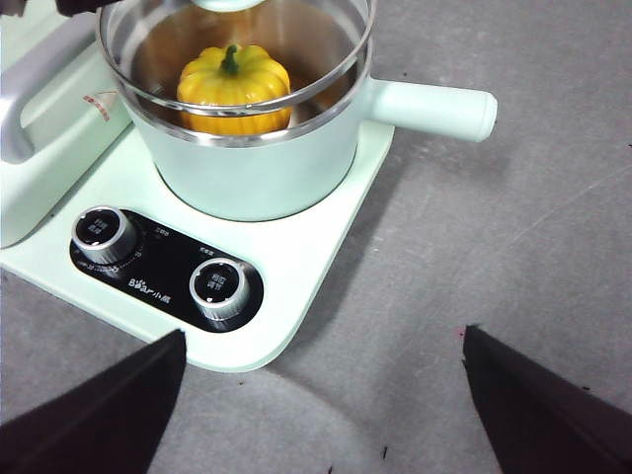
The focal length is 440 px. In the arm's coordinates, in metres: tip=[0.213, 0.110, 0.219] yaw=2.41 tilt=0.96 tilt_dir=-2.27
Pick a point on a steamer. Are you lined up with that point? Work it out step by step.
Steamer: at (258, 168)
Spot straight below the gripper: (334, 452)
Offset right in the image ≈ -0.043 m
Offset up in the image ≈ 0.131 m
Image right, in the arm's axes = (cos(yaw), sin(yaw)) = (cos(2.41), sin(2.41)) = (-0.744, 0.668)
Image up, in the arm's axes = (-sin(yaw), cos(yaw)) = (-0.668, -0.744)
Move = offset right × image right + offset up × image up = -0.043 × (-0.744, 0.668) + 0.131 × (-0.668, -0.744) = (-0.056, -0.126) m
New position = tip + move = (0.213, 0.110) + (-0.056, -0.126) = (0.157, -0.016) m
Length of the move = √((-0.056)² + (-0.126)²) = 0.138 m
Lined up (within 0.02 m)? 0.138 ≥ 0.02, so no
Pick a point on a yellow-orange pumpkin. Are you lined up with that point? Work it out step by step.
Yellow-orange pumpkin: at (234, 86)
Spot straight below the gripper: (334, 452)
Offset right in the image ≈ -0.067 m
Offset up in the image ≈ 0.208 m
Image right, in the arm's axes = (cos(yaw), sin(yaw)) = (cos(2.41), sin(2.41)) = (-0.744, 0.668)
Image up, in the arm's axes = (-sin(yaw), cos(yaw)) = (-0.668, -0.744)
Move = offset right × image right + offset up × image up = -0.067 × (-0.744, 0.668) + 0.208 × (-0.668, -0.744) = (-0.089, -0.200) m
New position = tip + move = (0.213, 0.110) + (-0.089, -0.200) = (0.124, -0.090) m
Length of the move = √((-0.089)² + (-0.200)²) = 0.219 m
Lined up (within 0.02 m)? 0.219 ≥ 0.02, so no
